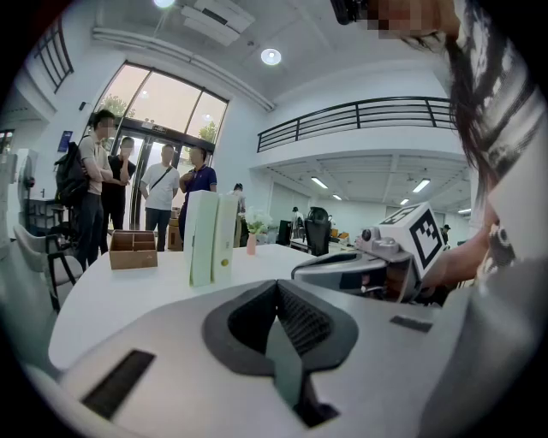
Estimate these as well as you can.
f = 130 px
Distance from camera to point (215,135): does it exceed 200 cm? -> Yes
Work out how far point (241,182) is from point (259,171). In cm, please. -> 83.2 cm
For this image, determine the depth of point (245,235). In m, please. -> 3.305 m
